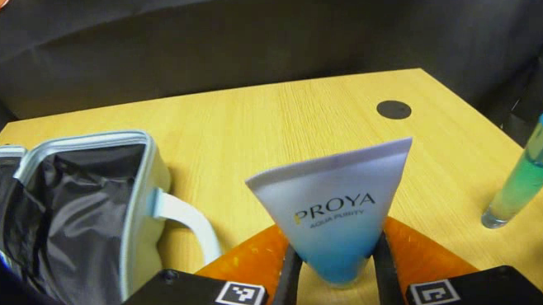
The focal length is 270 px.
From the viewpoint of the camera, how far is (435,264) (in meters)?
0.083

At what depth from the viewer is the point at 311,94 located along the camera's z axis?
40.7 centimetres

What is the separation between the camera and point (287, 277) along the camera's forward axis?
3.82 inches

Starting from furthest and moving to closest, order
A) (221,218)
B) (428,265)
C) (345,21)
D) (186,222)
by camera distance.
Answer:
(345,21), (221,218), (186,222), (428,265)

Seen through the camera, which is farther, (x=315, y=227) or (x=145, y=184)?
(x=145, y=184)

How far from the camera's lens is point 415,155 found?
0.274 m

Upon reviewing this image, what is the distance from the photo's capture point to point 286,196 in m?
0.092

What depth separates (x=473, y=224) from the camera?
19.1cm

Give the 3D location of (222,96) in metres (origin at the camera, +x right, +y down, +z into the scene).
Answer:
(-0.088, -0.106, 0.438)

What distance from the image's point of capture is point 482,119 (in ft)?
0.965

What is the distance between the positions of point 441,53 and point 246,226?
503 mm

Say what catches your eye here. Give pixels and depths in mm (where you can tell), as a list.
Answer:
- small pale-blue hard-shell suitcase (73, 211)
- white-to-blue squeeze tube (333, 211): 95 mm
- light wooden table (279, 129): 351 mm

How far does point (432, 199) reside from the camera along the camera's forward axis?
8.89 inches

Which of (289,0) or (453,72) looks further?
(453,72)

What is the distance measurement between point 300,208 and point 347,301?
14.5 centimetres

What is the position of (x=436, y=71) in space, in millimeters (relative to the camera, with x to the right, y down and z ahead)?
(342, -187, 440)

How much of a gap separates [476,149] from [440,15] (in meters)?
0.314

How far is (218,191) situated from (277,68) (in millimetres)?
272
